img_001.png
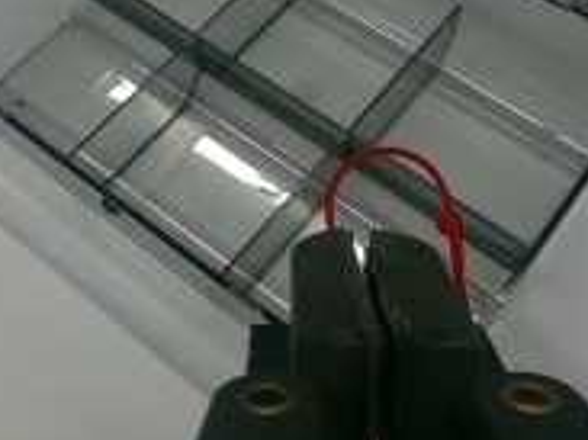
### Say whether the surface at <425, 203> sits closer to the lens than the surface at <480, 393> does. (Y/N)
N

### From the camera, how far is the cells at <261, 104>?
22.7cm

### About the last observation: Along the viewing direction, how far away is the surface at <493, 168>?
22.1cm

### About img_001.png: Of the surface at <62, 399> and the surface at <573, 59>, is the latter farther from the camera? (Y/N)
Y

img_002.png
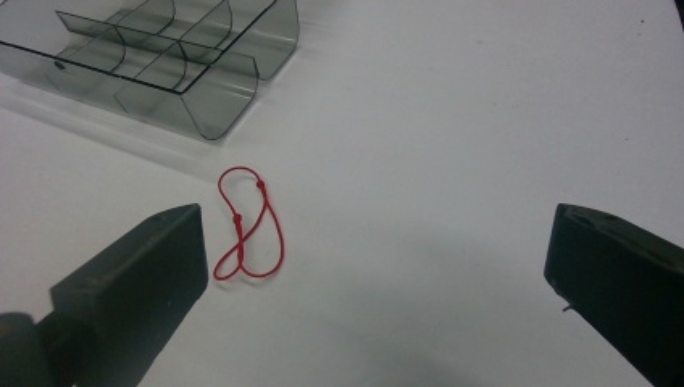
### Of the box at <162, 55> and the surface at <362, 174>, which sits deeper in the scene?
The box at <162, 55>

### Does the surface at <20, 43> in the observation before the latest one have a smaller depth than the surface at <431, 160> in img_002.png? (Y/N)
N

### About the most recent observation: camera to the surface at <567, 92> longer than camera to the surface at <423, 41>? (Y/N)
N

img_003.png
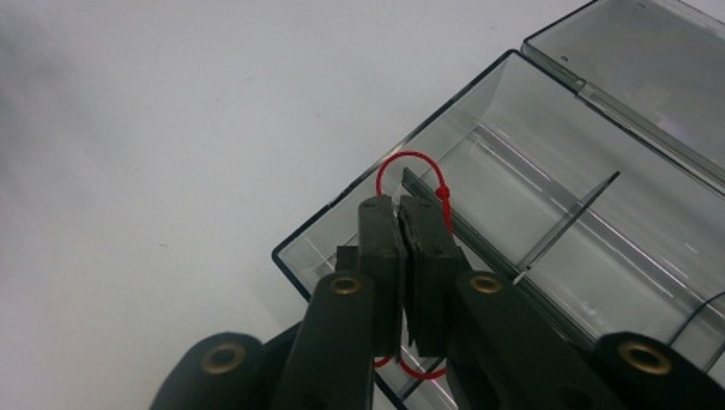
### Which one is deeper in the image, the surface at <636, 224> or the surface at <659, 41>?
The surface at <659, 41>

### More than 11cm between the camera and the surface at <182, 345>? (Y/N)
Y

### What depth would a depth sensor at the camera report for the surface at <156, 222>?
18.1cm

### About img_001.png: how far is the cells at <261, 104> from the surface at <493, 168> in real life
7.6cm

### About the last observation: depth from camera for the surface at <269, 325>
15.8cm

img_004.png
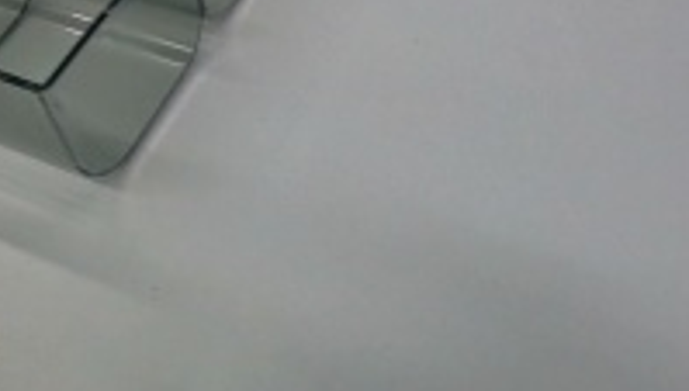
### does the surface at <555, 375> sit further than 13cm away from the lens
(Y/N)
Y

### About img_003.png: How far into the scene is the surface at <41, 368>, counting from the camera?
15.9cm

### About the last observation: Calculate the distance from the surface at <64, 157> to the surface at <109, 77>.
2.6cm

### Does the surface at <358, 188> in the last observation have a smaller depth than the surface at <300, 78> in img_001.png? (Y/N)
Y

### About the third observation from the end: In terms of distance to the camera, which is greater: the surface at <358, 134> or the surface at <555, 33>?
The surface at <555, 33>

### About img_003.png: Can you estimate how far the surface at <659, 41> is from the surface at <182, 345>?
27.5cm

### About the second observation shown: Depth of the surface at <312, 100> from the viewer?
23.6cm

